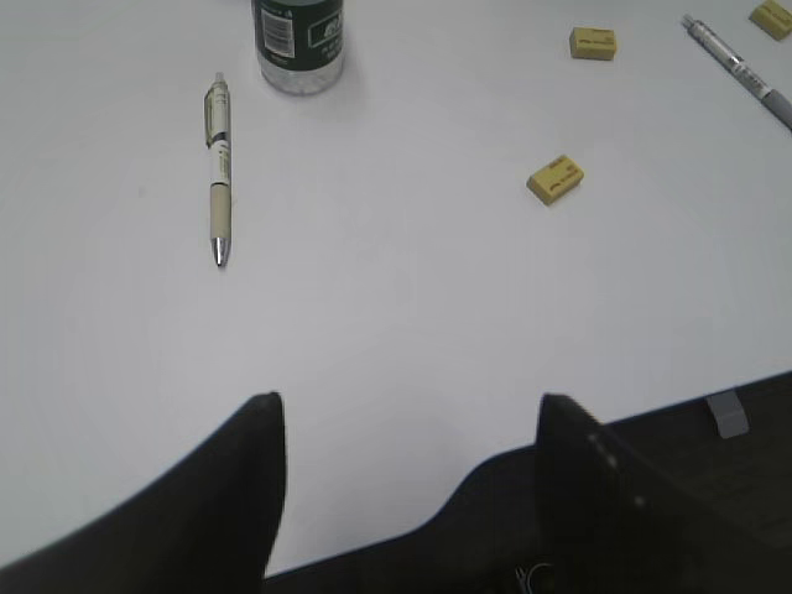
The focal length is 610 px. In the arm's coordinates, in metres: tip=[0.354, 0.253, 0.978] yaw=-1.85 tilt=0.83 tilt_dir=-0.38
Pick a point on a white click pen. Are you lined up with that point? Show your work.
White click pen: at (217, 172)
Going straight down, the gripper lands at: (355, 527)
Gap right in the image ≈ -0.096 m
Gap up in the image ≈ 0.203 m
Image right, in the arm's axes = (cos(yaw), sin(yaw)) = (cos(-1.85), sin(-1.85)) = (-0.276, -0.961)
Image up, in the arm's axes = (-sin(yaw), cos(yaw)) = (0.961, -0.276)
Move = gap right · image right + gap up · image up = -0.096 · (-0.276, -0.961) + 0.203 · (0.961, -0.276) = (0.222, 0.036) m
New position = tip + move = (0.354, 0.253) + (0.222, 0.036) = (0.576, 0.289) m
Distance to move = √(0.222² + 0.036²) = 0.225 m
Lined up (within 0.02 m)? 0.225 ≥ 0.02, so no
